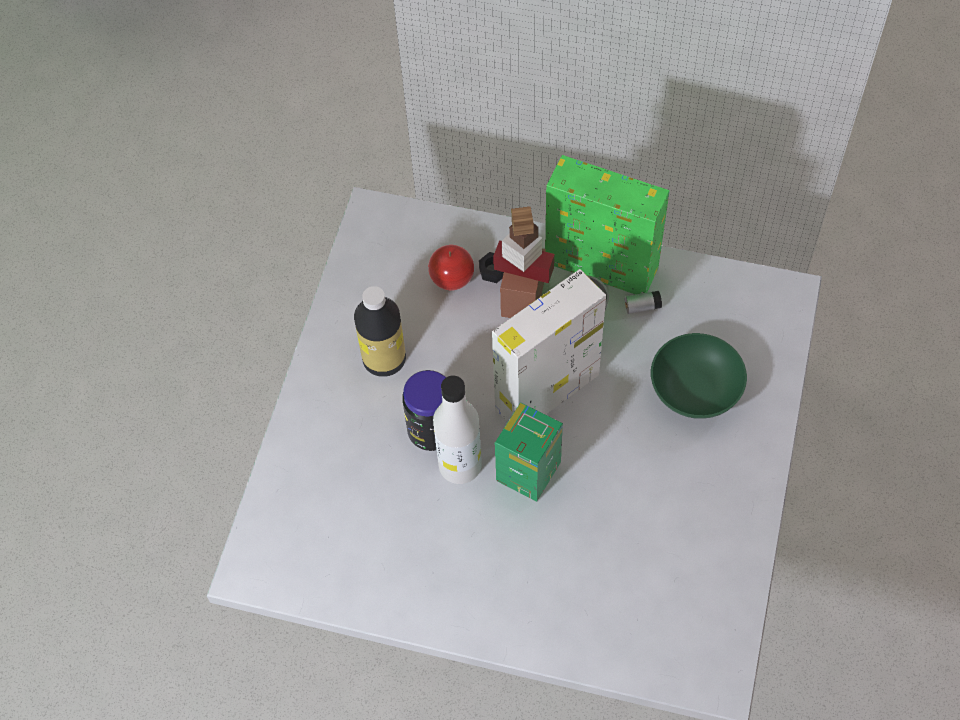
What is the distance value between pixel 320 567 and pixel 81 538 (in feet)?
3.40

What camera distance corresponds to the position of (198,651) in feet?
8.92

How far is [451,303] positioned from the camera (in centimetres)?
216.5

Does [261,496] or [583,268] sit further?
[583,268]

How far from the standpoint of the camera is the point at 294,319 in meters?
3.07

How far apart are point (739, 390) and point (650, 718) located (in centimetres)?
84.3

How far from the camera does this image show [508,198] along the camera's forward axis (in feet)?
8.92

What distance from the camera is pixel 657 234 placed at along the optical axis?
2051 mm

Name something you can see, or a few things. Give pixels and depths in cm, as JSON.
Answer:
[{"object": "bottle", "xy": [457, 434], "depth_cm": 189.5}, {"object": "nut", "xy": [488, 273], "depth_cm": 216.5}]

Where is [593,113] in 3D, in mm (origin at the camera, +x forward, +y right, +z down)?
(2445, 190, -412)

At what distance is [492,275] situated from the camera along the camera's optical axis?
2.16m

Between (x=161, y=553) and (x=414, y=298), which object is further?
(x=161, y=553)

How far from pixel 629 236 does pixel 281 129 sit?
4.836 ft

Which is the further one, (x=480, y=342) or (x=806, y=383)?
(x=806, y=383)

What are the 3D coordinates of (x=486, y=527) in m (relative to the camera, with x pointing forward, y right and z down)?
(1.989, 0.009, 0.228)

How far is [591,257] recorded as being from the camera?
6.982ft

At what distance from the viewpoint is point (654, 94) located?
2.37 m

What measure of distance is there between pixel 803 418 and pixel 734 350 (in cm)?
91.0
